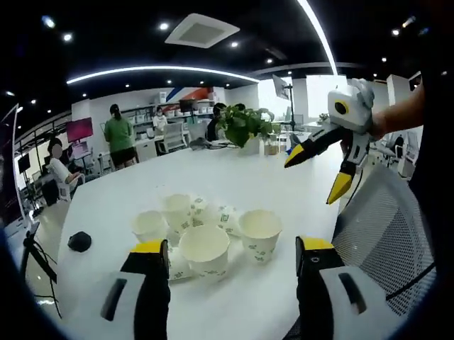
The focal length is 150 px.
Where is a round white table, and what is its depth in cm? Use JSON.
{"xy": [234, 180], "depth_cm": 58.0}
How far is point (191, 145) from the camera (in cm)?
116.5
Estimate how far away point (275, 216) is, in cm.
23.9
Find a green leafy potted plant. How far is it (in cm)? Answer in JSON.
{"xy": [245, 127], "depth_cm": 82.5}
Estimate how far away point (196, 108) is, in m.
4.08
